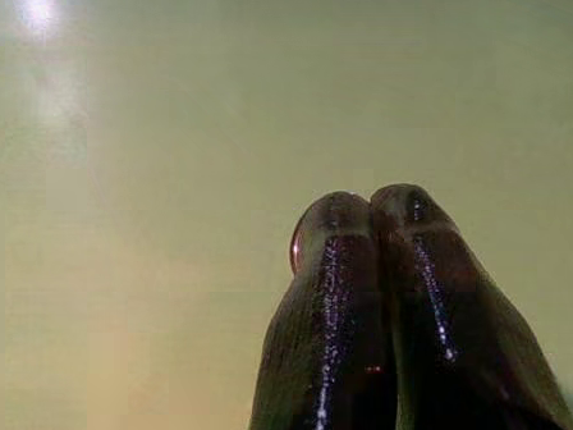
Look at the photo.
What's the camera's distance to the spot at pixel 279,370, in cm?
The camera is 6.3 centimeters from the spot at pixel 279,370.

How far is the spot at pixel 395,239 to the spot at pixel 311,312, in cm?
The distance is about 2.0 centimeters.

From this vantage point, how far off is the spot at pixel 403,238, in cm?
Approximately 7.6 centimeters.

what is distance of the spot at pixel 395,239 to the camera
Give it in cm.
It's about 7.7 centimeters away.

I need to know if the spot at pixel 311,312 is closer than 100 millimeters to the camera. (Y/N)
Y.

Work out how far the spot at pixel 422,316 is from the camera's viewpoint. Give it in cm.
Roughly 6.5 centimeters from the viewpoint.

